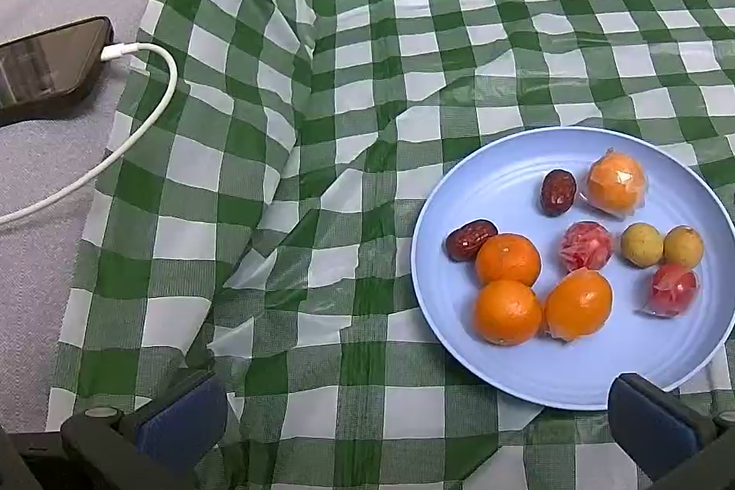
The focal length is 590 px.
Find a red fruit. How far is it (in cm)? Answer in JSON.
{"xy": [586, 244], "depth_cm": 32.9}
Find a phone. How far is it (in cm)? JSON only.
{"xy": [37, 77], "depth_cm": 27.3}
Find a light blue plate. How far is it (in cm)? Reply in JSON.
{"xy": [498, 180], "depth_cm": 38.7}
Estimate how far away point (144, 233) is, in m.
0.28
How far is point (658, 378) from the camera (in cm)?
29.2
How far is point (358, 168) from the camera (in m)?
0.41
